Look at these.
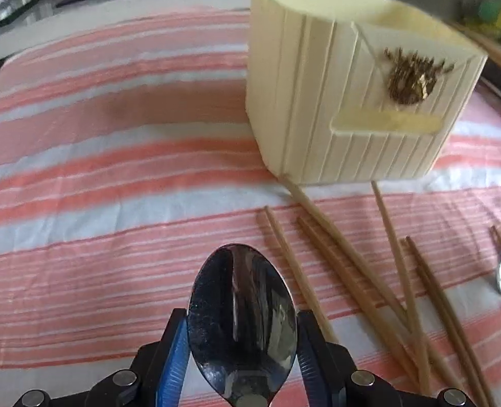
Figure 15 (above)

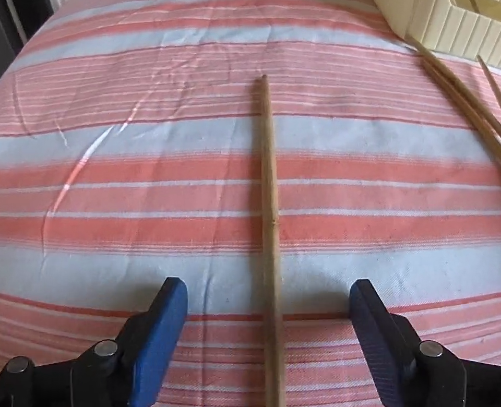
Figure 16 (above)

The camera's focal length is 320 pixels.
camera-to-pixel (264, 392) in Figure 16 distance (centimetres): 10
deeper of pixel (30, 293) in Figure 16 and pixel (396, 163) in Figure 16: pixel (396, 163) in Figure 16
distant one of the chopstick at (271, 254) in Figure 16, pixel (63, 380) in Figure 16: chopstick at (271, 254) in Figure 16
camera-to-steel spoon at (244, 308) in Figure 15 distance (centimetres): 10
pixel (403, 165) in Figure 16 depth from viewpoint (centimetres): 15
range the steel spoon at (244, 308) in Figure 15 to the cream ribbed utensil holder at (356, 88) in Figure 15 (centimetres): 14
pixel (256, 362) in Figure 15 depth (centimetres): 9
